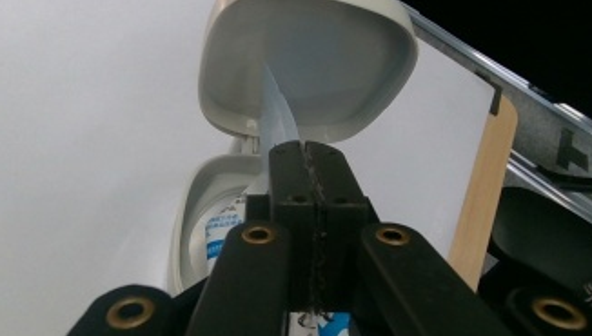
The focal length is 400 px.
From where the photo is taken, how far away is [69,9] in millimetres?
300

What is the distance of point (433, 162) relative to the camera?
0.353 meters

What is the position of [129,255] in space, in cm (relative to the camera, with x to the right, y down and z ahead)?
(-10.3, 5.4, 23.6)

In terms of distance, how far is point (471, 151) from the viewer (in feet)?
1.234

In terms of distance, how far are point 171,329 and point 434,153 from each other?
334mm

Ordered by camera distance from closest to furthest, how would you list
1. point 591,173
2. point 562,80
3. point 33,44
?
point 33,44 → point 562,80 → point 591,173

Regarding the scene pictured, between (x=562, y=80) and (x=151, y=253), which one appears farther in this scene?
(x=562, y=80)

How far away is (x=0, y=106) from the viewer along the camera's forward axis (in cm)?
25.0

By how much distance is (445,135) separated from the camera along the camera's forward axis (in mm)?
373

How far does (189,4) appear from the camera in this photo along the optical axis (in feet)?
1.118

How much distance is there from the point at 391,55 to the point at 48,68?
0.247 meters

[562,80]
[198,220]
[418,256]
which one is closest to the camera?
[418,256]

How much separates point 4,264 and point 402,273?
236 millimetres

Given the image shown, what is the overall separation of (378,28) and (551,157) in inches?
62.57

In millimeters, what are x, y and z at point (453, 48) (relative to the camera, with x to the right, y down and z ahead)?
(512, -391, 1332)

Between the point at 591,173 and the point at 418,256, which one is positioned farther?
the point at 591,173

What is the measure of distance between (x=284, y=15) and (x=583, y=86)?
1539 millimetres

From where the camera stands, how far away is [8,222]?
0.727 feet

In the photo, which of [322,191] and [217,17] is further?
[217,17]

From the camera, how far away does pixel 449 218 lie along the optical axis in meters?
0.333

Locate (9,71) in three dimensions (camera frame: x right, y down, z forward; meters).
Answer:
(-0.196, -0.066, 0.262)

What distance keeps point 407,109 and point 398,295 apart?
327 millimetres

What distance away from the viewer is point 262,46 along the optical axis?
0.458ft
